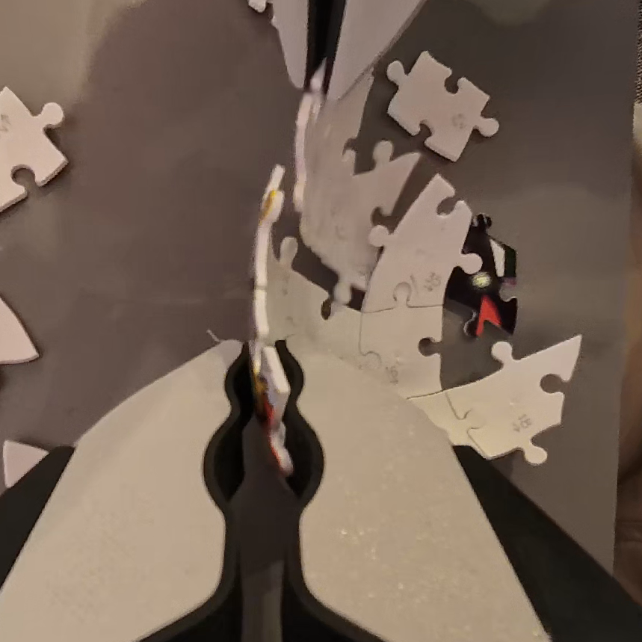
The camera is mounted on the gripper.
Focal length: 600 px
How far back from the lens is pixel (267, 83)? It's about 186 mm away.
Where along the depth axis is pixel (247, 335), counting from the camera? 165 mm or so.
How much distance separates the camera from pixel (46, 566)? It's about 68 mm away.
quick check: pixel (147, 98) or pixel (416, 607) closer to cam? It looks like pixel (416, 607) is nearer.
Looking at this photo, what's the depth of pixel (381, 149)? About 195 mm.
